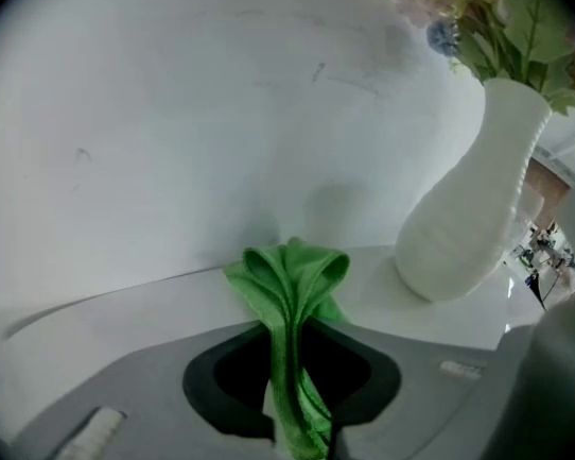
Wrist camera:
- distance camera to pixel (288, 156): 11 centimetres
- pixel (288, 156) / pixel (188, 255) distance: 11 centimetres
- pixel (410, 330) depth: 10 centimetres
- pixel (190, 189) depth value: 10 centimetres
- depth reading for pixel (310, 138): 11 centimetres
- pixel (378, 101) camera range: 11 centimetres
- pixel (178, 250) camera distance: 12 centimetres
